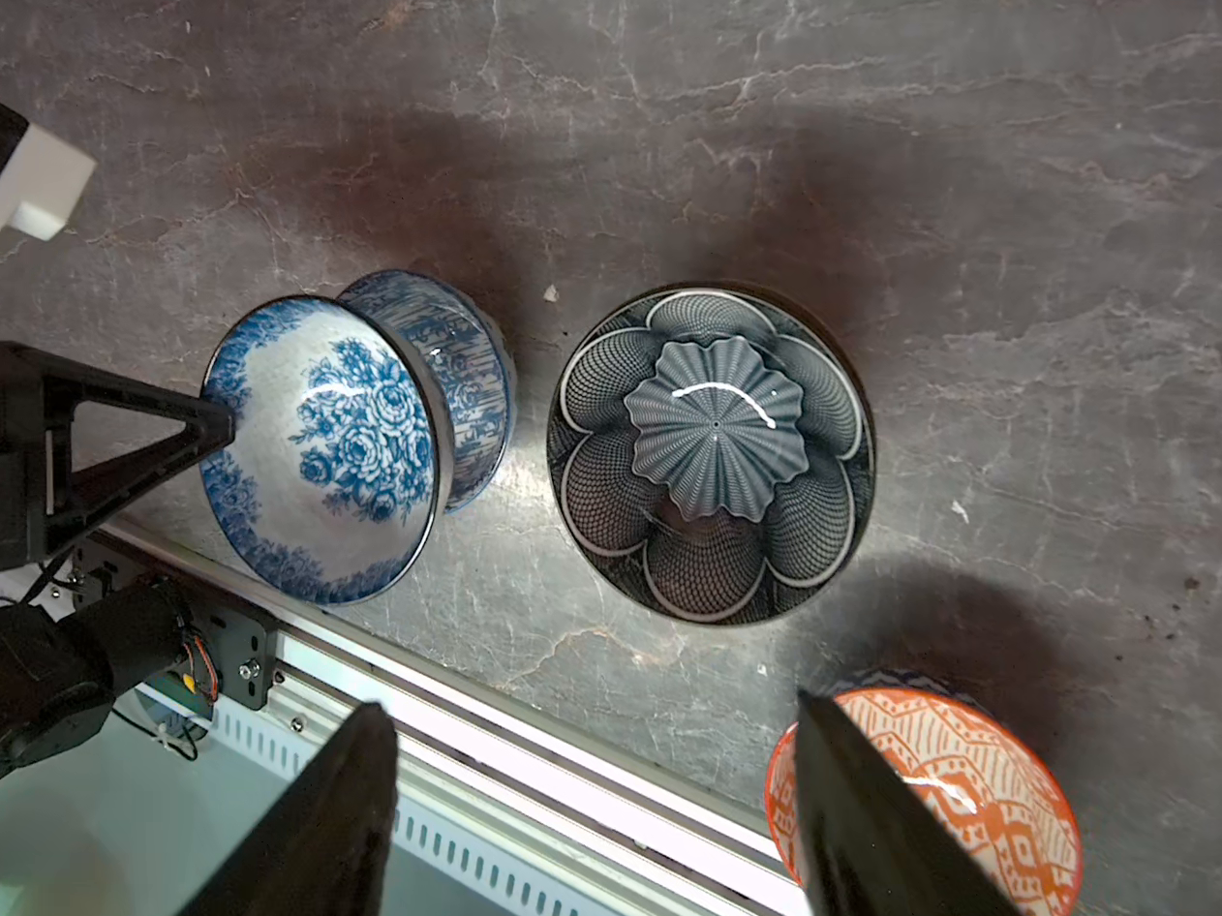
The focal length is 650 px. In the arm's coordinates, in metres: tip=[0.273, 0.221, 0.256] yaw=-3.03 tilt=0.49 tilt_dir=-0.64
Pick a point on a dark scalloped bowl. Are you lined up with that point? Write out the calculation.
Dark scalloped bowl: at (715, 454)
Going straight down, the gripper lands at: (754, 442)
Gap right in the picture ≈ -0.016 m
Gap up in the picture ≈ -0.006 m
Picture right, in the arm's axes = (cos(yaw), sin(yaw)) = (cos(-3.03), sin(-3.03)) = (-0.994, -0.111)
Picture up, in the arm's axes = (-sin(yaw), cos(yaw)) = (0.111, -0.994)
Move = gap right * picture right + gap up * picture up = -0.016 * (-0.994, -0.111) + (-0.006) * (0.111, -0.994) = (0.015, 0.008) m
Goal = tip + move = (0.273, 0.221) + (0.015, 0.008) = (0.288, 0.229) m
Length of the move = sqrt(0.015^2 + 0.008^2) = 0.017 m
Lined up (within 0.02 m)? 0.017 < 0.02, so yes
